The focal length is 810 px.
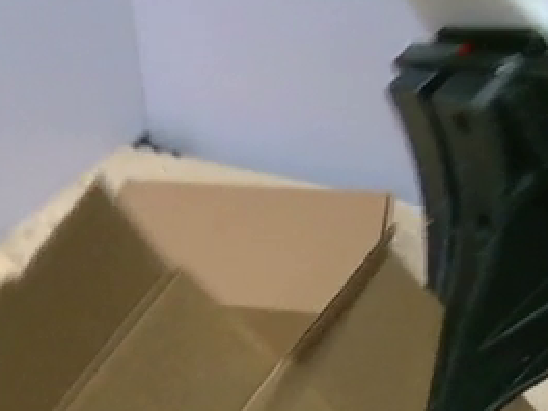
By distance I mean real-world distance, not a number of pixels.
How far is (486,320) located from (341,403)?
0.053 meters

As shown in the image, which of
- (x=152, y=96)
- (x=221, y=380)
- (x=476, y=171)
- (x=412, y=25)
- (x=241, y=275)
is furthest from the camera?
(x=152, y=96)

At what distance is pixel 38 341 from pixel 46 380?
1.2 cm

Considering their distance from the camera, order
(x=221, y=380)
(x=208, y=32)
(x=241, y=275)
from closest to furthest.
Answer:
(x=221, y=380)
(x=241, y=275)
(x=208, y=32)

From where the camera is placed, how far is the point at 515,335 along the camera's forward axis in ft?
0.874

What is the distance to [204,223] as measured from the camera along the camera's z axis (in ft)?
2.394

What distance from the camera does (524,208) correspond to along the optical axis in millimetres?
251

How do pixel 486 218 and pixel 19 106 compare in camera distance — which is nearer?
pixel 486 218

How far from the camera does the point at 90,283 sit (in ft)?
0.643

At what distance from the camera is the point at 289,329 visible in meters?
0.626

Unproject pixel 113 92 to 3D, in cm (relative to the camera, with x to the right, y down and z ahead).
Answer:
(-19.1, -13.2, 96.6)

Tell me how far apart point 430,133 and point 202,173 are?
27.20 inches

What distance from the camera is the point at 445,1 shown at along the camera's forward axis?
0.252m

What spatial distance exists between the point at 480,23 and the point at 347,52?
626mm

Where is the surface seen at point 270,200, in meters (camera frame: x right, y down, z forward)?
(-0.004, -0.004, 0.757)

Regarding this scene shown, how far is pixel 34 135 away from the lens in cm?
85.6

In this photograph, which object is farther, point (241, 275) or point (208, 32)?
point (208, 32)

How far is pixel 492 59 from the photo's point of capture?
0.790 feet

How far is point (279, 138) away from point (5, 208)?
1.066ft

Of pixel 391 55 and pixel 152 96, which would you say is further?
pixel 152 96

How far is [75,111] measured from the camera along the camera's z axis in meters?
0.910

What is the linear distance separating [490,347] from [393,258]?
0.146 ft

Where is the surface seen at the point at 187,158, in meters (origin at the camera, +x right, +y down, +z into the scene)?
(-0.104, -0.054, 0.977)
